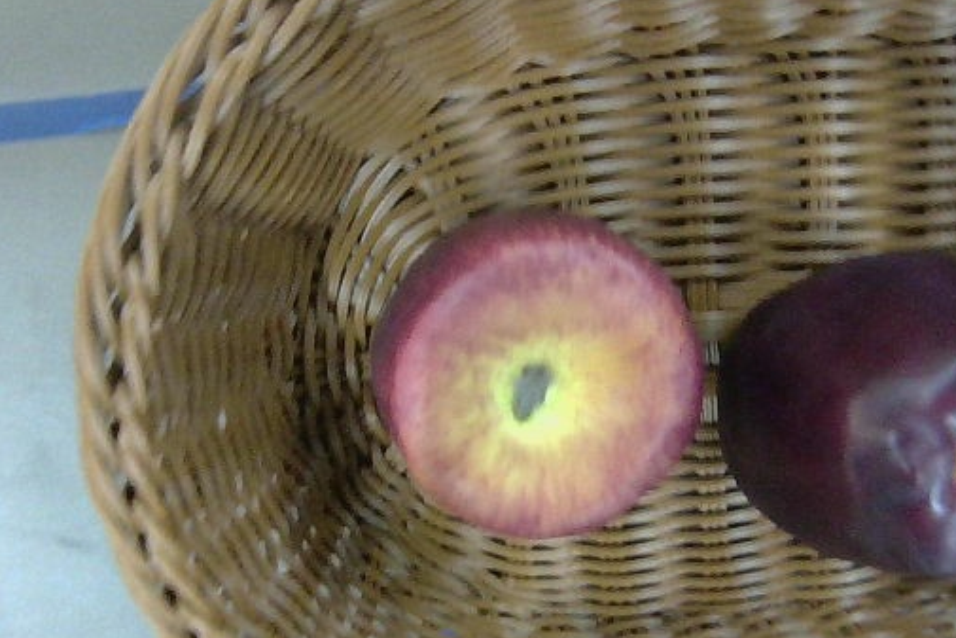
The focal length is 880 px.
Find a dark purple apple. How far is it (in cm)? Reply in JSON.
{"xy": [894, 394], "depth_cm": 18.2}
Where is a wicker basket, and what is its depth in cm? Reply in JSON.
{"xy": [777, 97], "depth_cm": 23.5}
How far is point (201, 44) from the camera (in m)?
0.169
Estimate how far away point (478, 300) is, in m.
0.178
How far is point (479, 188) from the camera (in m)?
0.234
